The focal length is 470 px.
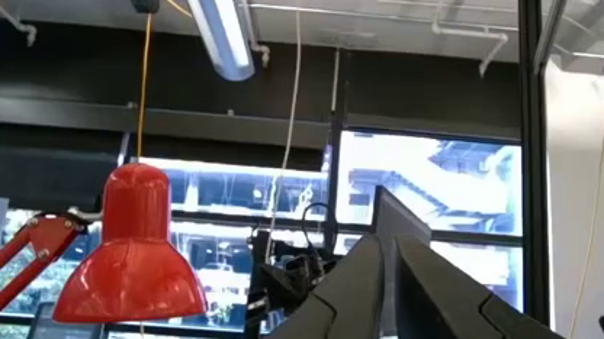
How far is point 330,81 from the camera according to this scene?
386.6 cm

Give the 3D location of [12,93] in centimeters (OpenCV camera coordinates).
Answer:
(-222.4, -58.5, 378.2)

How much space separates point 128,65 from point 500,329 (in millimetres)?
4132

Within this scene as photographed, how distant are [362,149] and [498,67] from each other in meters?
1.352

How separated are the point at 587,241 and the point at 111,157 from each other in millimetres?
3547

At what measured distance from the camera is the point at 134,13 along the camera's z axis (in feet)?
12.443

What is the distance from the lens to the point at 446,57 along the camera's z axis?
3.884 m

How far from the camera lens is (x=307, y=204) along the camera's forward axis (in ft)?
12.109

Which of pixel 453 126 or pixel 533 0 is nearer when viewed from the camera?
pixel 533 0

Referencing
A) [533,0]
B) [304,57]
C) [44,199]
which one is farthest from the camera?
[304,57]

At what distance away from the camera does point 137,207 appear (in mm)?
412

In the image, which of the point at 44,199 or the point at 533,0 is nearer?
the point at 533,0

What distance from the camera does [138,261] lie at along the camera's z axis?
40.0 cm

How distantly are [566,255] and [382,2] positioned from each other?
222.5 centimetres

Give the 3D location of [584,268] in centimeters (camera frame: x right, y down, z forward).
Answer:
(198.0, 69.6, 312.2)

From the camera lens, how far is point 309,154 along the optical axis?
3.804m

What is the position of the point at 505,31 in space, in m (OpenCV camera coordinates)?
(1.541, -1.046, 3.462)

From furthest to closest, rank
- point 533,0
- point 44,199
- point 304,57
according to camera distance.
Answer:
1. point 304,57
2. point 44,199
3. point 533,0

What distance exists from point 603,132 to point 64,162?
13.305ft

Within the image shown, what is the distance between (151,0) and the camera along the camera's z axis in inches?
135.81

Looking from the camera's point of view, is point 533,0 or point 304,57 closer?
point 533,0

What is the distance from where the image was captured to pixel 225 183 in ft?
12.386

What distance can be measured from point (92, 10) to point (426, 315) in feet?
14.046
